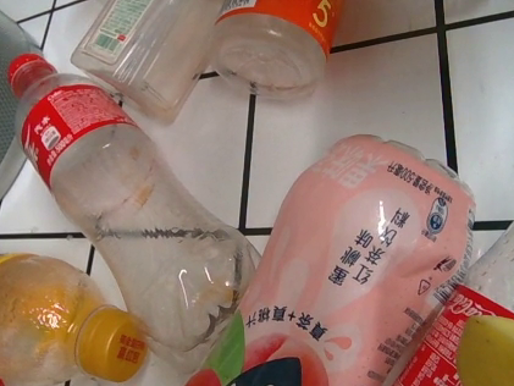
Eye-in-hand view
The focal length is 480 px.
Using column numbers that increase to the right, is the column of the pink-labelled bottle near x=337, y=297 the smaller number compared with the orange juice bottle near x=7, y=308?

no

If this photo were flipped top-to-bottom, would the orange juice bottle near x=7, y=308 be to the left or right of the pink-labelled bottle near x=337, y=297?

left

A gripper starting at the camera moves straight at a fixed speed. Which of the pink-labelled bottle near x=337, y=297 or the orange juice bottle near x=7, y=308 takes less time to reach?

the pink-labelled bottle

